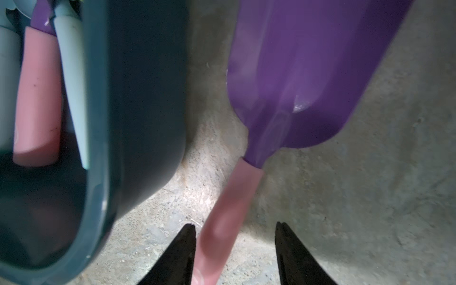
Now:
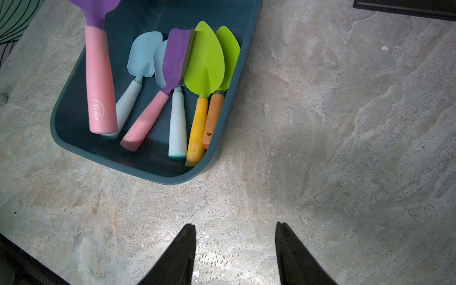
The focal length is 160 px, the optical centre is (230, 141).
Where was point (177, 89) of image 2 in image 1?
[60, 12]
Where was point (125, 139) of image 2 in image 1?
[16, 150]
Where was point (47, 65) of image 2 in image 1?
out of view
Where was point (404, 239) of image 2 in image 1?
out of view
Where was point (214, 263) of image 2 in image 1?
out of view
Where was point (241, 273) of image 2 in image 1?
out of view
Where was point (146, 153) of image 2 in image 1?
[72, 161]
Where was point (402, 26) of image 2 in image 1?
out of view
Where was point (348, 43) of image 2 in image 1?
out of view
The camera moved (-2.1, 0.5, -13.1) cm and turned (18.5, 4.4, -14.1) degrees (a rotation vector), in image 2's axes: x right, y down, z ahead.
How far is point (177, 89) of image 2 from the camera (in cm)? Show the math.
Match in image 1: (60, 12)
Lens distortion: small, but non-square pixels can throw off triangulation
Estimated depth ≈ 25.6 cm
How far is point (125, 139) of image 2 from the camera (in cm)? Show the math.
Match in image 1: (16, 150)
Lens distortion: small
With the camera's turn undone = (16, 150) rotated by (-18.5, -4.4, 14.1) degrees = (-28, 145)
Shift in x = -28 - 125 = -153 px
Pixels from centre = -28 - 230 = -258 px
Depth = (focal length × move right - pixels from centre × move ahead) / shift = (160 × (-2.1) - (-258) × (-13.1)) / (-153) = (-336 - 3379.8) / (-153) = -3715.8 / (-153) = 24.3 cm
